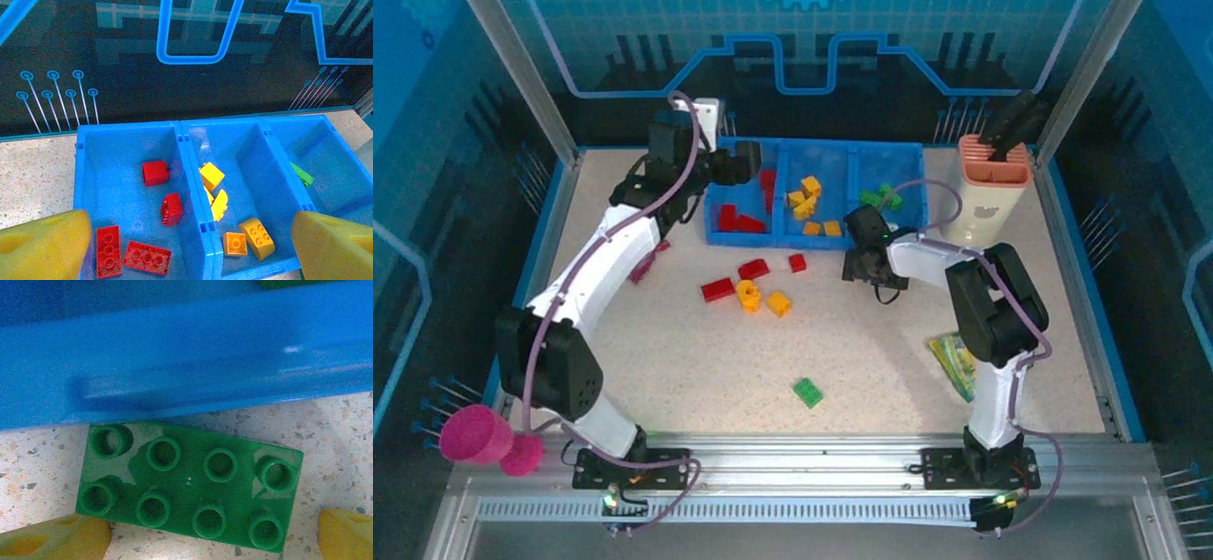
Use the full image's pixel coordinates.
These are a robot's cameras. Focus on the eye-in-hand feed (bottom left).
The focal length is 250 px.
Which gripper-frame move puts the fingers right at the green brick at (190, 485)? Report lengths in cm. Roughly is fine. Answer in a sentence. Answer: For the jaws to reach the green brick at (190, 485), they need to travel 1 centimetre left, 2 centimetres up and 1 centimetre back.
